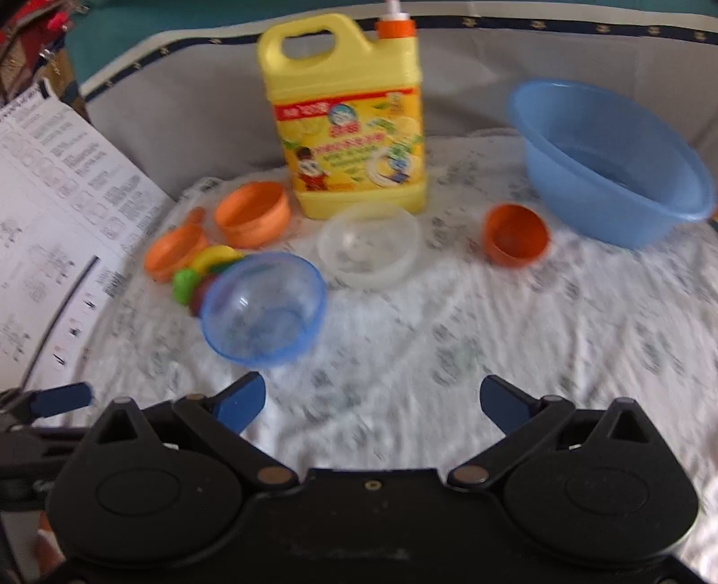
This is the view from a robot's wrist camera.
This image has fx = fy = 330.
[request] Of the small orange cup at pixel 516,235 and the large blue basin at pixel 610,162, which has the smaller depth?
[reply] small orange cup
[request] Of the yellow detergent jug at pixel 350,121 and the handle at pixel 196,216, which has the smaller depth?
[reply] yellow detergent jug
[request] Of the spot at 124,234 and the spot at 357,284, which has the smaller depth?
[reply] spot at 357,284
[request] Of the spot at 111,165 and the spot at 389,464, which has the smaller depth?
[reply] spot at 389,464
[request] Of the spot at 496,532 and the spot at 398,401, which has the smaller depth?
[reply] spot at 496,532
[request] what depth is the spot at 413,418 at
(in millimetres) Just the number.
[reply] 226
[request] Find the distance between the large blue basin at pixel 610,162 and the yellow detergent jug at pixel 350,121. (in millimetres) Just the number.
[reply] 388
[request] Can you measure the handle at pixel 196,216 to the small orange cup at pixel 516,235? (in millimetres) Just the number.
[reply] 415
